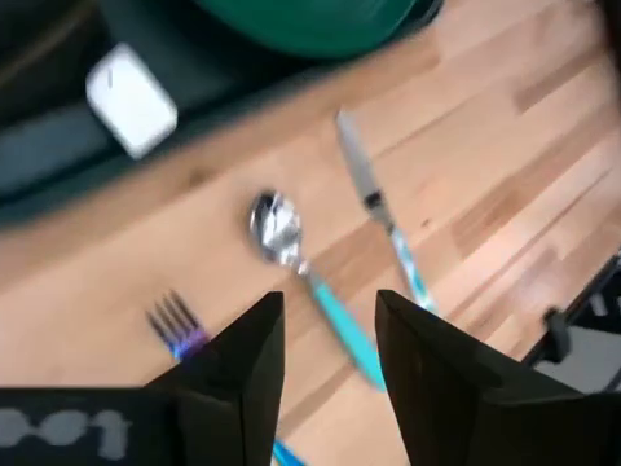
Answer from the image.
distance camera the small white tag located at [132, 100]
9.3 inches
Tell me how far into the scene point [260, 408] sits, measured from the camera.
2.6 inches
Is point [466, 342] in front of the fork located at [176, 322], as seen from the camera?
yes
